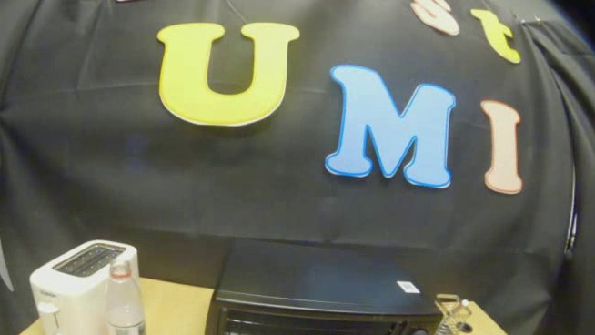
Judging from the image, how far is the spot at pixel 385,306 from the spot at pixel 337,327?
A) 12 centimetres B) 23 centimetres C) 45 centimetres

A) 12 centimetres

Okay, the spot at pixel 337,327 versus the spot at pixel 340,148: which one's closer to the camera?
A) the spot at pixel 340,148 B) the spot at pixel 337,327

B) the spot at pixel 337,327

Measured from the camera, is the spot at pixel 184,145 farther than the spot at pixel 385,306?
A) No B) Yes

B) Yes

